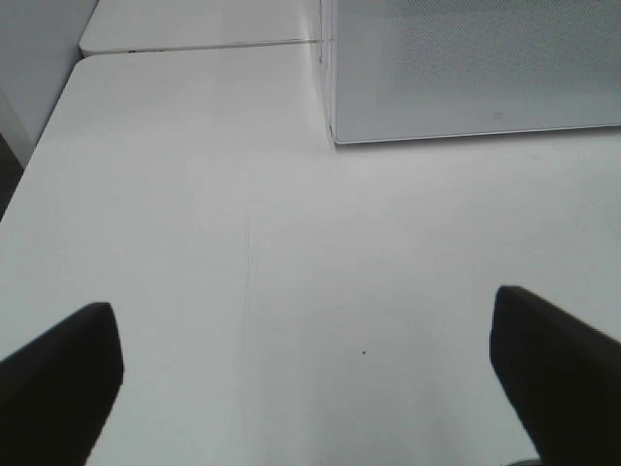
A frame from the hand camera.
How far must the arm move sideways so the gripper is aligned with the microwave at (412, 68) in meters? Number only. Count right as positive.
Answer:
0.105
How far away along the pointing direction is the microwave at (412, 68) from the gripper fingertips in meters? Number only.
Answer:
0.375
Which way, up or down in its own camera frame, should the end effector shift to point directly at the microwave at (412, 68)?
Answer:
up
